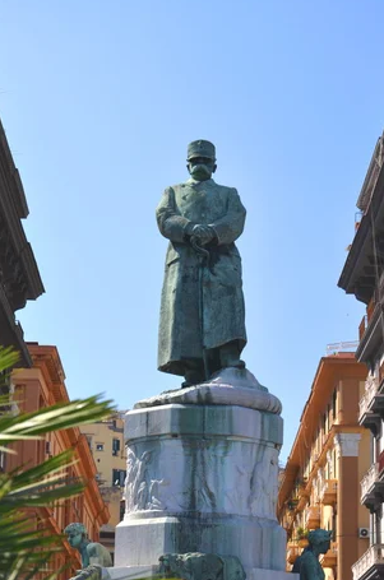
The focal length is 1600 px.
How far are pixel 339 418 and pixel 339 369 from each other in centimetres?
250

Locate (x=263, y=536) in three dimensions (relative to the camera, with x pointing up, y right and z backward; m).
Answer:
(-2.26, 0.66, -14.69)

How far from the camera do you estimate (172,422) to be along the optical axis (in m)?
14.9

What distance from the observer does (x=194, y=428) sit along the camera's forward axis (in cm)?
1482

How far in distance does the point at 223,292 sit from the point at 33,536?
12.0 meters

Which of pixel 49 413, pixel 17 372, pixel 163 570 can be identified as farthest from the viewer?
pixel 17 372

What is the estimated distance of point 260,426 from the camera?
49.3ft

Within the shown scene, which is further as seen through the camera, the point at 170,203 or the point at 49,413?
the point at 170,203

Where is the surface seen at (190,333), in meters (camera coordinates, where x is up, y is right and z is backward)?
(-0.43, -0.01, -15.86)

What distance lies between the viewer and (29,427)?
3.85 metres

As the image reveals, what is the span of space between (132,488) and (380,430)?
43.0 m

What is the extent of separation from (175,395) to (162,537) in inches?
54.5

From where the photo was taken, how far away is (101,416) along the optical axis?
399cm

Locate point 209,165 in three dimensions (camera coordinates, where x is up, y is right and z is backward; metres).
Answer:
(1.29, 0.18, -16.52)

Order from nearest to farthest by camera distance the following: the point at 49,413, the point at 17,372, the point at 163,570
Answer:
the point at 49,413 < the point at 163,570 < the point at 17,372

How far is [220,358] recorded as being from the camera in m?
15.9

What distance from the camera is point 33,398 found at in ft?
232

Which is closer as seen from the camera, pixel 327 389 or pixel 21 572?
pixel 21 572

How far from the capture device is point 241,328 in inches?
622

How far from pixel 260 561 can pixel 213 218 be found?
359 centimetres

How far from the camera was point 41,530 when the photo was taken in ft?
13.1

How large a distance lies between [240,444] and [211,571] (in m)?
1.33

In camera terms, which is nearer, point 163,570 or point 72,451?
point 72,451
